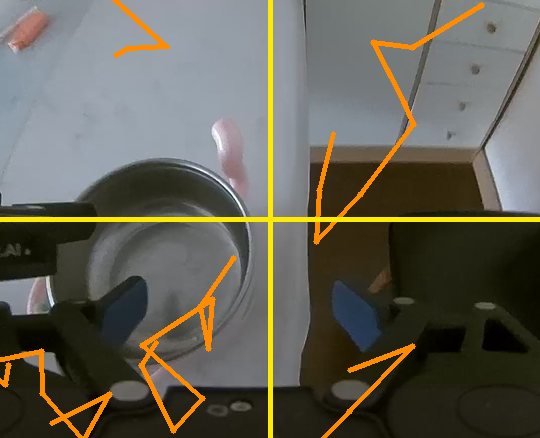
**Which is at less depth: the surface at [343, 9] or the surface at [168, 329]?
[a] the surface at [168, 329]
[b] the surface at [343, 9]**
a

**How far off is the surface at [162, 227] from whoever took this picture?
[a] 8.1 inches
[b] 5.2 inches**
a

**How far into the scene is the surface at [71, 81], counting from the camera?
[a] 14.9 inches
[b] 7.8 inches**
a

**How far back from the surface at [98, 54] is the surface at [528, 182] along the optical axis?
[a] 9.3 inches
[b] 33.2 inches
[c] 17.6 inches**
c

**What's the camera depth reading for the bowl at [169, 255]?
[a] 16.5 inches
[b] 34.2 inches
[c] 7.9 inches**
c

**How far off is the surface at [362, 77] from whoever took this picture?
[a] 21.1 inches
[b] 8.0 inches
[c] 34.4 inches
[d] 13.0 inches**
c

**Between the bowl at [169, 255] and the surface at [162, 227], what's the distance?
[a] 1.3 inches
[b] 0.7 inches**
b

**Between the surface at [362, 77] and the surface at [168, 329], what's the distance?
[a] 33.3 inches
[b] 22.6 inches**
a

